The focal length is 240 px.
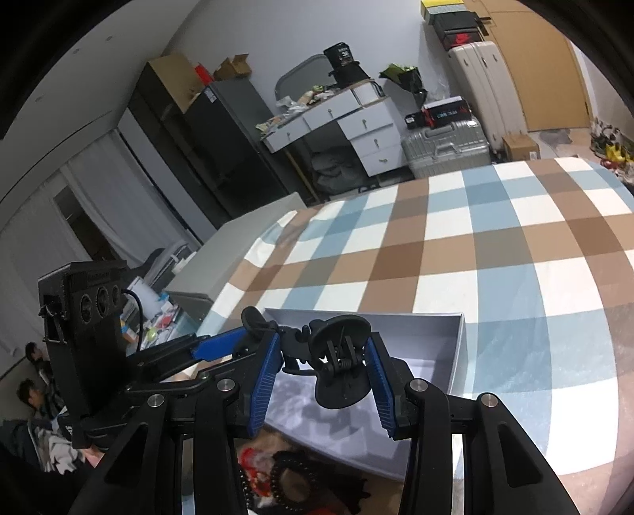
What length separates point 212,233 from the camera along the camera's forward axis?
9.385 ft

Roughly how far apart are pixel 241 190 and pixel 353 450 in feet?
7.641

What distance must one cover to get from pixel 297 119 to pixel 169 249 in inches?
55.03

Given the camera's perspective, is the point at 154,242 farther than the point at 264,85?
Yes

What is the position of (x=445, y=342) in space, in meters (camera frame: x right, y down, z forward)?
(0.082, 0.046, 0.145)

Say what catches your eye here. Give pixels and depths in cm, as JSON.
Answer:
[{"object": "box", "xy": [456, 357], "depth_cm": 10.7}]

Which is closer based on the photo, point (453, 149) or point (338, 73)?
point (453, 149)

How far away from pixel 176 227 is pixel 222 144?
5.526ft

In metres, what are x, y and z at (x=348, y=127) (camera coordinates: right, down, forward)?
(0.160, -0.962, 1.388)

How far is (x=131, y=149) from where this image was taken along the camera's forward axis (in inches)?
84.82

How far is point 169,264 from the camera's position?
4.844ft

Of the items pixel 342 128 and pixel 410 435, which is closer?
pixel 410 435

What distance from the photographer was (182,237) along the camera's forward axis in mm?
2965

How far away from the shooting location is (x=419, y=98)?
1.281 metres

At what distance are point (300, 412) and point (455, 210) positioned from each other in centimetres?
31.3

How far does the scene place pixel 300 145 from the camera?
1960 millimetres

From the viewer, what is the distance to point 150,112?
1.729 m

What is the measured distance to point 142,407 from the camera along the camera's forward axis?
2.14 inches
